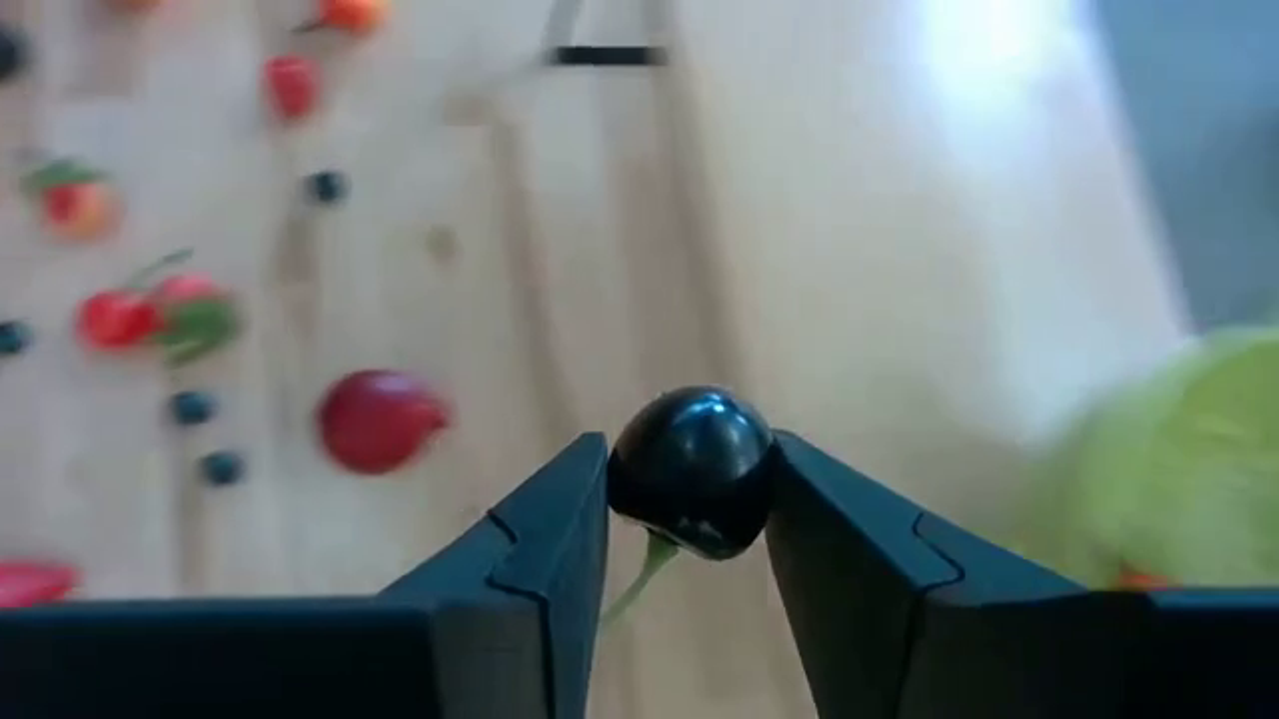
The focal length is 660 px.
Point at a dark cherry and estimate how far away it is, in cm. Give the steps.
Location: (690, 482)
Edges: (627, 428), (770, 504)
Apparent size = √((770 - 627)² + (504 - 428)²) = 162 px
Physical size ≈ 2.4 cm
Depth = focal length · physical size / apparent size = 660 · 2.4 / 162 = 9.8 cm
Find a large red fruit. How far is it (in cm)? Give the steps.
Location: (380, 416)
Edges: (332, 457), (417, 382)
Apparent size = √((417 - 332)² + (457 - 382)²) = 113 px
Physical size ≈ 4.7 cm
Depth = focal length · physical size / apparent size = 660 · 4.7 / 113 = 27.5 cm
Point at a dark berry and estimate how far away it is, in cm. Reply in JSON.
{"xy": [192, 406], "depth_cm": 28.6}
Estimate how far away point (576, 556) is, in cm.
7.3
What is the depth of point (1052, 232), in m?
0.248
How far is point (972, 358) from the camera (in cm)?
22.6
